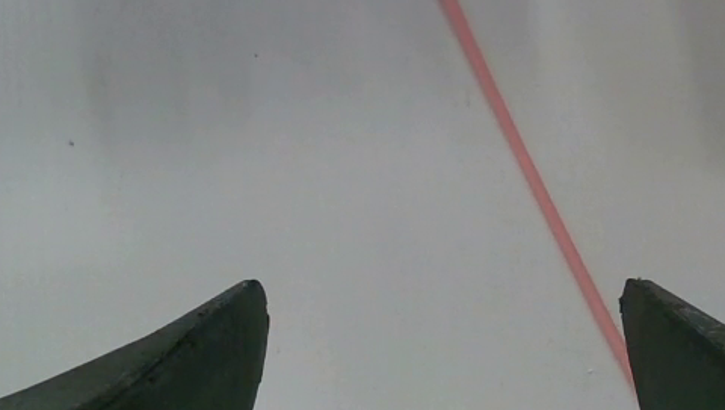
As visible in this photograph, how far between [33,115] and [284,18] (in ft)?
0.251

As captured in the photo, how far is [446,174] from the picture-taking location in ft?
0.681

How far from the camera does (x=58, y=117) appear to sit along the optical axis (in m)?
0.200

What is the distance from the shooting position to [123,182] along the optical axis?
0.201 meters

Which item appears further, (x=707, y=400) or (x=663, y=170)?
(x=663, y=170)

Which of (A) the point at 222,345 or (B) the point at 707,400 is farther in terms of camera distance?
(A) the point at 222,345

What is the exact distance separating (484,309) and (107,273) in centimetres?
11.4

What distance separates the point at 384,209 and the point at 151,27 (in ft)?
0.285

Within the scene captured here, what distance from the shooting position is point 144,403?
0.311ft

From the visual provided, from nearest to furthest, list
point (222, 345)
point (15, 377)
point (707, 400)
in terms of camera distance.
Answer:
point (707, 400), point (222, 345), point (15, 377)

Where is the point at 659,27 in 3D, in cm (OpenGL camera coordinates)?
(10.3, 6.1, -21.3)

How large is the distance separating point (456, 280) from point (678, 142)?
9.2 centimetres

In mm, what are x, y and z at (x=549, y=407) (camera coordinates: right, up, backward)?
(63, -68, -210)

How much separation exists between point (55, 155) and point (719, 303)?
0.721 feet

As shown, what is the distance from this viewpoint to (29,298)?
19.8 centimetres

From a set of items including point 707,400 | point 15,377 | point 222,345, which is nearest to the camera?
point 707,400

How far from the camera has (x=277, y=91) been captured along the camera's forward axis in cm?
20.4

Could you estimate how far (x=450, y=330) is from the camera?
207 millimetres

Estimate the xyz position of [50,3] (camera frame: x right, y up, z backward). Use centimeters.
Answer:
(-8.8, 5.7, -20.0)

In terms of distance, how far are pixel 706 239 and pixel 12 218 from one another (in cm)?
22.0

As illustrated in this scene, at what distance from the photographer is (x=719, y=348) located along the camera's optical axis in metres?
0.093

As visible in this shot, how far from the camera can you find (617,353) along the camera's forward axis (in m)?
0.211

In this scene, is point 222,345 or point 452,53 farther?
point 452,53
